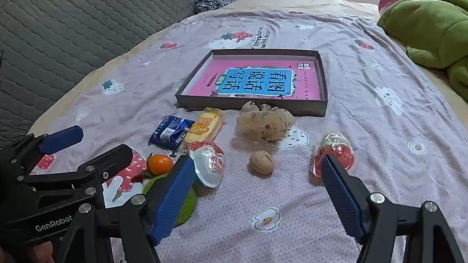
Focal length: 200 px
(1) If the walnut were mistakenly moved to exactly where the blue snack pack at (170, 132) is, would it shift to the right or left?
Solution: left
(2) If this photo were rotated 90 degrees clockwise, would the blue snack pack at (170, 132) be below or above the walnut?
Solution: above
